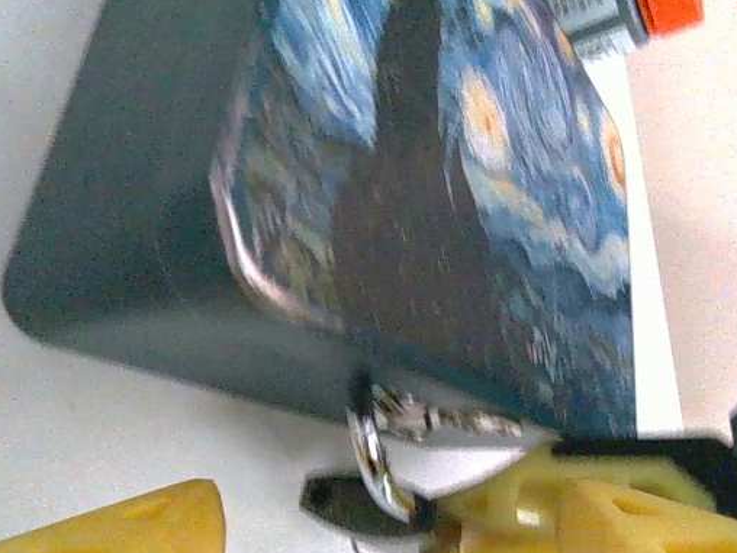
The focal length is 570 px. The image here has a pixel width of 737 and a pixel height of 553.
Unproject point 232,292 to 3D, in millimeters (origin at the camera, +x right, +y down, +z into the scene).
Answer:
(-17, 2, 72)

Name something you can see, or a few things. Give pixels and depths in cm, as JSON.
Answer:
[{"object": "painted blue tin", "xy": [496, 196], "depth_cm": 12.5}, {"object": "padlock", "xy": [359, 505], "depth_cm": 12.2}]

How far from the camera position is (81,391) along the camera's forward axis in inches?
4.82

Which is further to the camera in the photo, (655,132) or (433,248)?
(655,132)

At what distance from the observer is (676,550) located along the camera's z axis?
0.068 m

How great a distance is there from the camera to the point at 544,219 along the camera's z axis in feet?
0.475

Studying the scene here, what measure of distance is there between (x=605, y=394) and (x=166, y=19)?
14.5 cm

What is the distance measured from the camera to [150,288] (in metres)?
0.081

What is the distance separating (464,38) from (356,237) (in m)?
0.064

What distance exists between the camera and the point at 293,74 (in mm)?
80

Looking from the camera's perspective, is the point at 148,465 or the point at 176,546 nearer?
the point at 176,546

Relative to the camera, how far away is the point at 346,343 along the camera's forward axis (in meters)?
0.082

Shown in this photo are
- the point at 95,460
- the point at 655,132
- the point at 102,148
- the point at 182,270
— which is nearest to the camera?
the point at 182,270

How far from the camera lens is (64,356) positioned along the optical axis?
0.397 ft

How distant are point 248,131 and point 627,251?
0.173m

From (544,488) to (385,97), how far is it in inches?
3.74

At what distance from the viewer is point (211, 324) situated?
0.271 feet

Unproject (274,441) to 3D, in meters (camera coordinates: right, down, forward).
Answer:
(-0.027, 0.047, 0.161)
